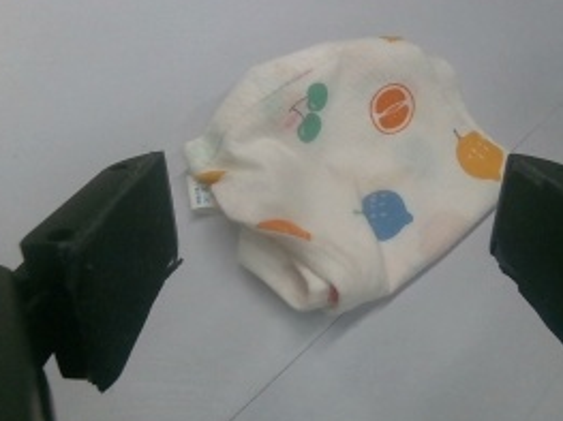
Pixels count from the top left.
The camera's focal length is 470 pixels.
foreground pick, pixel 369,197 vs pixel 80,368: pixel 80,368
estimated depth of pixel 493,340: 8.5 inches
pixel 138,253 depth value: 3.7 inches
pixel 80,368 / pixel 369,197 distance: 7.0 inches
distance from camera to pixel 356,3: 12.9 inches
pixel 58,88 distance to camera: 10.7 inches
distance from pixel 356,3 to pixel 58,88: 8.0 inches
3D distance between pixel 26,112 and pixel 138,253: 8.3 inches
